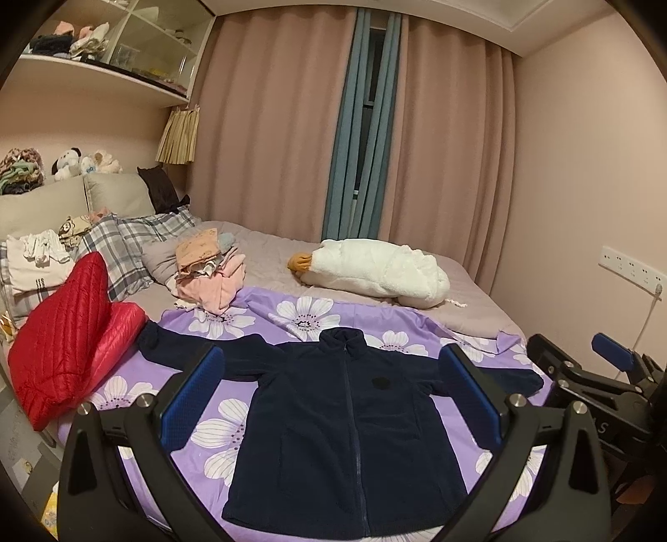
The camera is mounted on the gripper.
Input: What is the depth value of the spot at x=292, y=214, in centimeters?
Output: 153.7 cm
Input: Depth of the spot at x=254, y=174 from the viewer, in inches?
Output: 57.9 in
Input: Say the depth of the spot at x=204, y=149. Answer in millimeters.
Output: 1403 mm
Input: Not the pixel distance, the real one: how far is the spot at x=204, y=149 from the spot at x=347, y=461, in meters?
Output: 1.786 m
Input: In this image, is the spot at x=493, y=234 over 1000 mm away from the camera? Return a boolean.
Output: true
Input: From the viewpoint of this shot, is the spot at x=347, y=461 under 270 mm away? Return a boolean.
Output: false
